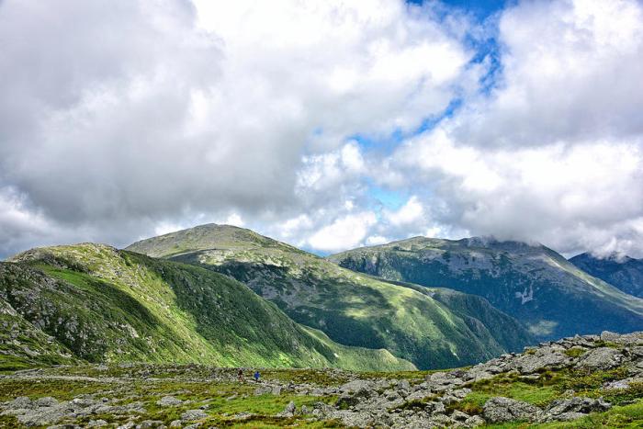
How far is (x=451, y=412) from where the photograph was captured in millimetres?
36562

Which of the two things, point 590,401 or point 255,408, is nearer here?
point 590,401

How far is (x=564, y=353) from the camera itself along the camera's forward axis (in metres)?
49.9

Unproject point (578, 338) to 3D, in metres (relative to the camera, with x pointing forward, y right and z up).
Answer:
(59.44, 39.31, -18.99)

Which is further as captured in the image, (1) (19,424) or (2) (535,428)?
(1) (19,424)

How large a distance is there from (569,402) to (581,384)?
890 cm

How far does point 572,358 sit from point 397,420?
2439cm

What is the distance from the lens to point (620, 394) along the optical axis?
100ft

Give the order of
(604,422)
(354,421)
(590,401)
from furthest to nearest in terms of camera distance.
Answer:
1. (354,421)
2. (590,401)
3. (604,422)

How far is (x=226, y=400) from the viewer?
181 ft

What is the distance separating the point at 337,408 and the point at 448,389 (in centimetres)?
1302

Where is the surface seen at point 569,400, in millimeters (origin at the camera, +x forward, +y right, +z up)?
(30438, 19409, -14620)

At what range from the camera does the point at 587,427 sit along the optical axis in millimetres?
23719

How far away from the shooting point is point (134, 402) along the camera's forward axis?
54.6m

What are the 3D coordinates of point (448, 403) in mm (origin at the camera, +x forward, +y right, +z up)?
(38250, 12535, -18644)

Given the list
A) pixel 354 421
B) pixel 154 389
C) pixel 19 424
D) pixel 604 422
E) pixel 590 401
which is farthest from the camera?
pixel 154 389

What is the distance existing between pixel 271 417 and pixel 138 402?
78.8 ft

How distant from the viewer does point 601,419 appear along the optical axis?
82.3 ft

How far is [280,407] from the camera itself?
4784 cm

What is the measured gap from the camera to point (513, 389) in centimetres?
4028

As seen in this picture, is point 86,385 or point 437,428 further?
point 86,385

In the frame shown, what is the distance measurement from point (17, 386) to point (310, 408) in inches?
2754

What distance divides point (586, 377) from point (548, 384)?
3554 millimetres
